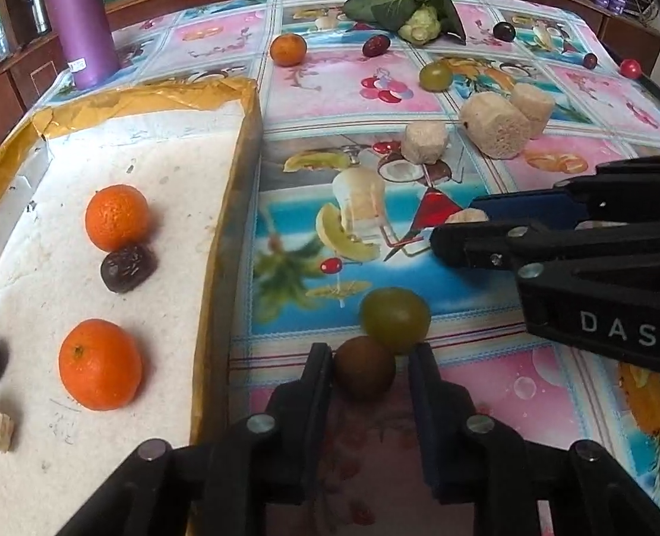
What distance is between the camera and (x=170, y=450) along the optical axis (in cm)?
6.9

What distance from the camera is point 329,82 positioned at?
25.8 cm

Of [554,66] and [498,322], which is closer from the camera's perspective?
[498,322]

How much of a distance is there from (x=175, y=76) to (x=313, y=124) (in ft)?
0.59

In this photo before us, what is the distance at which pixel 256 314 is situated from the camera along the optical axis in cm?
14.6

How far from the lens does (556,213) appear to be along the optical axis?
12.6 centimetres

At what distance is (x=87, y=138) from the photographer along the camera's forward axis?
0.21 m

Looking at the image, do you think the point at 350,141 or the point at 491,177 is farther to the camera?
the point at 350,141

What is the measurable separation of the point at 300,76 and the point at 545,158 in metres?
0.20

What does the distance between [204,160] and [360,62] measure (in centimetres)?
17.3

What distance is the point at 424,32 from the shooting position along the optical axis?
28.7cm

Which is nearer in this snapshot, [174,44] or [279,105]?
[279,105]

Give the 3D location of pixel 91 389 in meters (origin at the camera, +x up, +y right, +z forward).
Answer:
(-0.043, -0.086, 0.104)

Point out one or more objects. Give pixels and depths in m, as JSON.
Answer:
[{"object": "tray", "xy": [232, 219], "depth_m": 0.139}, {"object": "small brown fruit", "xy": [364, 366], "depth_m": 0.110}, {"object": "green fruit", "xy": [395, 319], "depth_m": 0.121}]

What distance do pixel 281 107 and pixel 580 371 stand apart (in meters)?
0.24

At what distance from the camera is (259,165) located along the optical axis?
199mm

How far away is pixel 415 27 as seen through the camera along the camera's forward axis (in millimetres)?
287

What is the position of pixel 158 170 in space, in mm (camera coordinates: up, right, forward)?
(59, -106, 201)
